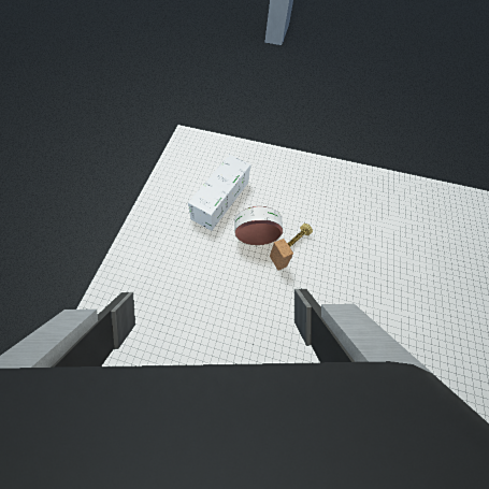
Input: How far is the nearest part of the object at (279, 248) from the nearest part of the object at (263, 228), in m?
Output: 0.013 m
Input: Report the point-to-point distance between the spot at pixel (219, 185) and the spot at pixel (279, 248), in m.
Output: 0.166 m
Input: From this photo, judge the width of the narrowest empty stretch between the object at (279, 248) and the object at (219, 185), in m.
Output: 0.118 m
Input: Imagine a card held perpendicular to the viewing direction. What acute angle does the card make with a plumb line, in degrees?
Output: 62 degrees
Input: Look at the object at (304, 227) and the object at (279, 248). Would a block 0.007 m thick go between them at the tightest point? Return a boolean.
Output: True
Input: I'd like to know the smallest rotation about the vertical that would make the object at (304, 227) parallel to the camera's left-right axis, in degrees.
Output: 44 degrees
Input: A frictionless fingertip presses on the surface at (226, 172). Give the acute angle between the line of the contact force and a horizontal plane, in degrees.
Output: 90 degrees
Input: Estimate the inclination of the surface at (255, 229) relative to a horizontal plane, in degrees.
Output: 89 degrees
